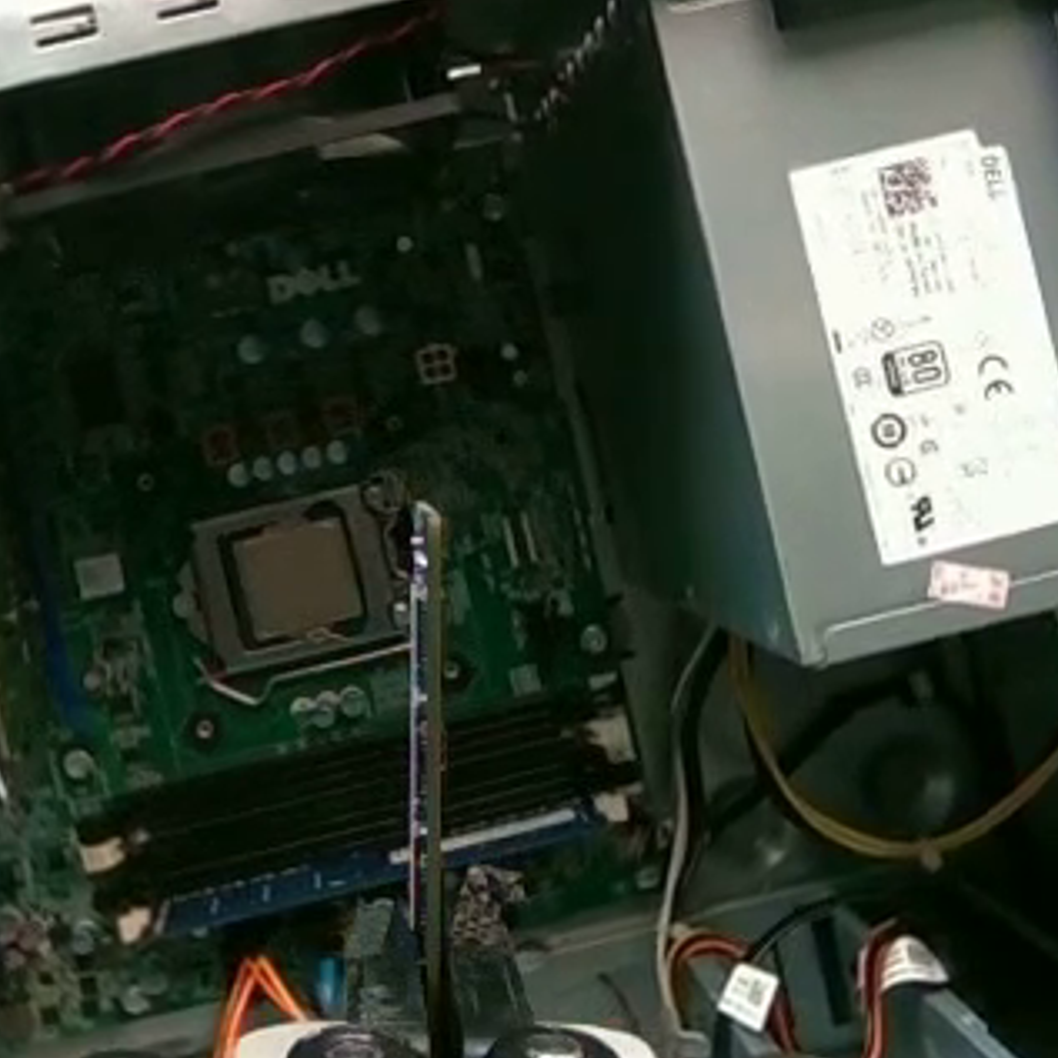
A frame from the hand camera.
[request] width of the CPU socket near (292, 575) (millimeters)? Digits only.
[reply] 55
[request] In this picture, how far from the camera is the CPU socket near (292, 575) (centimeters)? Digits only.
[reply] 38.6
